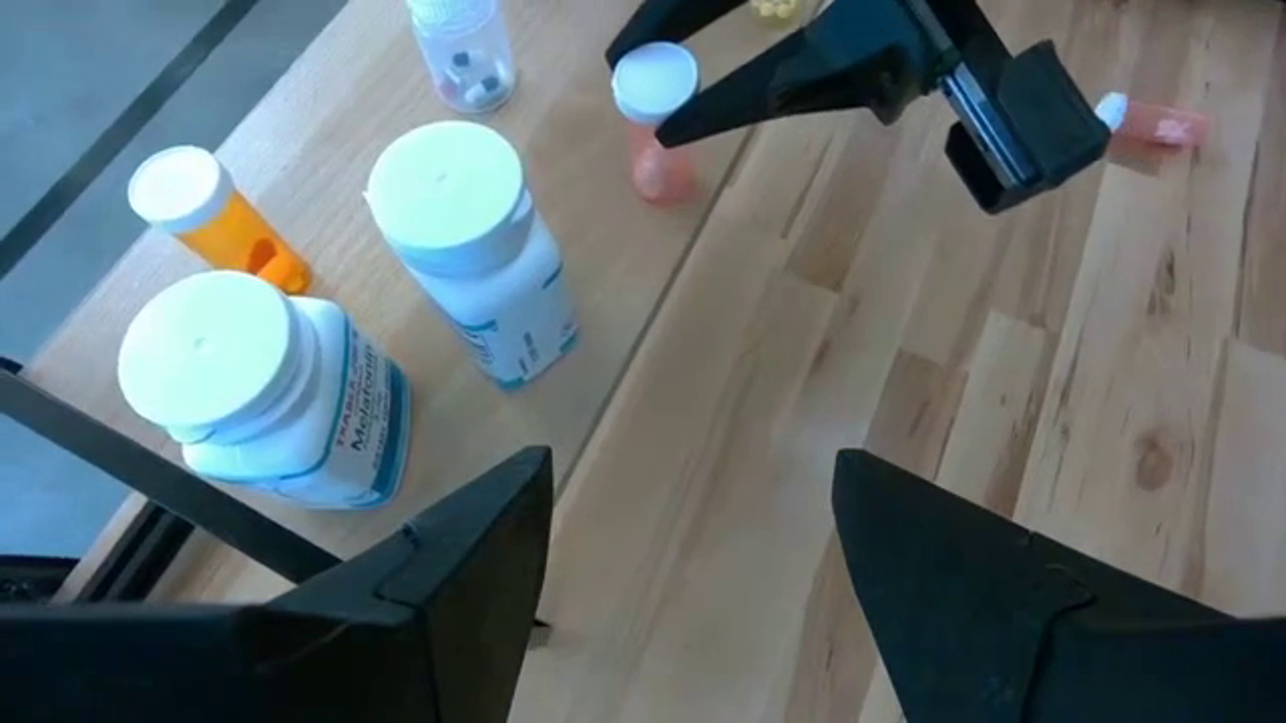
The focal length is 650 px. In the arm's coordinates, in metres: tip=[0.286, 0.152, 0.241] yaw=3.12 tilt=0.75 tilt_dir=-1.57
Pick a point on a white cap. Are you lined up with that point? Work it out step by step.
White cap: at (654, 77)
Spot straight below the gripper: (680, 592)
Error right in the image ≈ -0.009 m
Error up in the image ≈ 0.138 m
Image right, in the arm's axes = (cos(yaw), sin(yaw)) = (cos(3.12), sin(3.12)) = (-1.000, 0.022)
Image up, in the arm's axes = (-sin(yaw), cos(yaw)) = (-0.022, -1.000)
Move = error right · image right + error up · image up = -0.009 · (-1.000, 0.022) + 0.138 · (-0.022, -1.000) = (0.006, -0.138) m
New position = tip + move = (0.286, 0.152) + (0.006, -0.138) = (0.292, 0.014) m
Distance to move = √(0.006² + (-0.138)²) = 0.138 m
Lined up (within 0.02 m)? 0.138 ≥ 0.02, so no
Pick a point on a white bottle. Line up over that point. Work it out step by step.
White bottle: at (252, 370)
Spot straight below the gripper: (680, 592)
Error right in the image ≈ -0.099 m
Error up in the image ≈ 0.030 m
Image right, in the arm's axes = (cos(yaw), sin(yaw)) = (cos(3.12), sin(3.12)) = (-1.000, 0.022)
Image up, in the arm's axes = (-sin(yaw), cos(yaw)) = (-0.022, -1.000)
Move = error right · image right + error up · image up = -0.099 · (-1.000, 0.022) + 0.030 · (-0.022, -1.000) = (0.098, -0.032) m
New position = tip + move = (0.286, 0.152) + (0.098, -0.032) = (0.384, 0.120) m
Distance to move = √(0.098² + (-0.032)²) = 0.103 m
Lined up before the move (within 0.02 m)? 0.103 ≥ 0.02, so no
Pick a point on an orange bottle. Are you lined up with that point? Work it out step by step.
Orange bottle: at (185, 197)
Spot straight below the gripper: (680, 592)
Error right in the image ≈ -0.145 m
Error up in the image ≈ 0.094 m
Image right, in the arm's axes = (cos(yaw), sin(yaw)) = (cos(3.12), sin(3.12)) = (-1.000, 0.022)
Image up, in the arm's axes = (-sin(yaw), cos(yaw)) = (-0.022, -1.000)
Move = error right · image right + error up · image up = -0.145 · (-1.000, 0.022) + 0.094 · (-0.022, -1.000) = (0.143, -0.097) m
New position = tip + move = (0.286, 0.152) + (0.143, -0.097) = (0.429, 0.055) m
Distance to move = √(0.143² + (-0.097)²) = 0.173 m
Lined up (within 0.02 m)? 0.173 ≥ 0.02, so no
